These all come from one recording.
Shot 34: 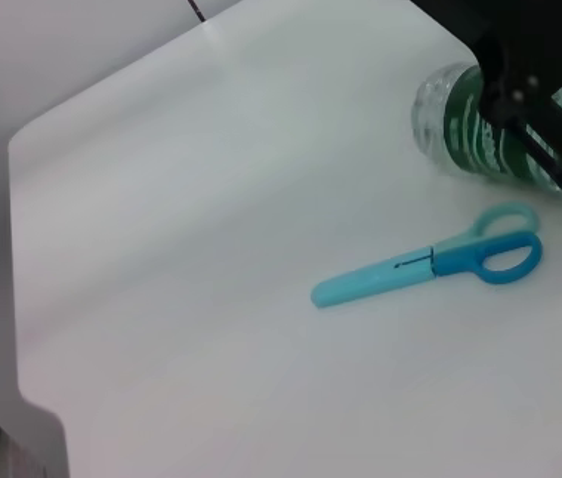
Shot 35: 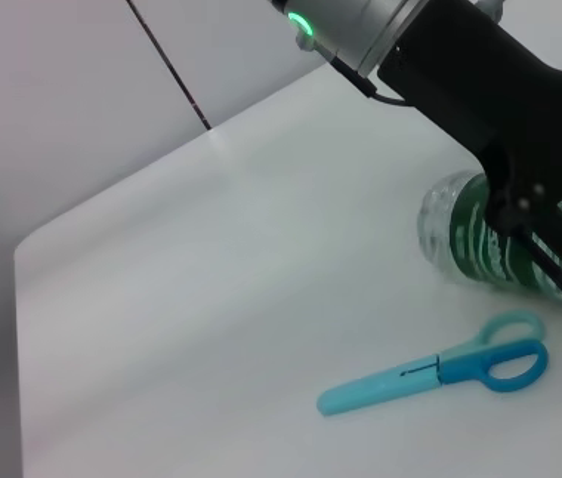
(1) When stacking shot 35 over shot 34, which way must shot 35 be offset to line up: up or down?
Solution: Up.
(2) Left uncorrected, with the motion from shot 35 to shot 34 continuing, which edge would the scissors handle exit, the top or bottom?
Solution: Top.
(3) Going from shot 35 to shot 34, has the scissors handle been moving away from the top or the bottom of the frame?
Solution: The bottom.
